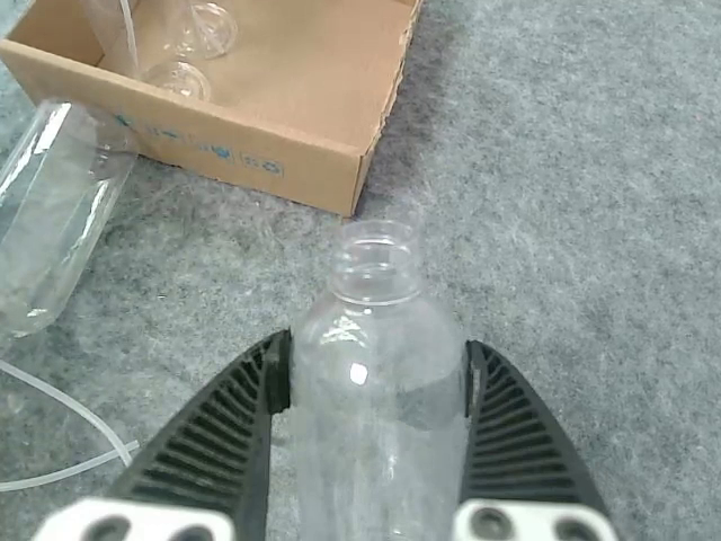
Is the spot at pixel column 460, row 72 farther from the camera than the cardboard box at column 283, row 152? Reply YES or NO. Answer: YES
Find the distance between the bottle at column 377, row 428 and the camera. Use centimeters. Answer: 13
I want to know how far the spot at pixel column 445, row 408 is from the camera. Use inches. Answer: 5
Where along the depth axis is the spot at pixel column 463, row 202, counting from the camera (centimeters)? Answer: 26
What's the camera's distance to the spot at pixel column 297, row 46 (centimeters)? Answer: 30
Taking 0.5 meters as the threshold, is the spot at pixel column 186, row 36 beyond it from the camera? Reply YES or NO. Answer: NO
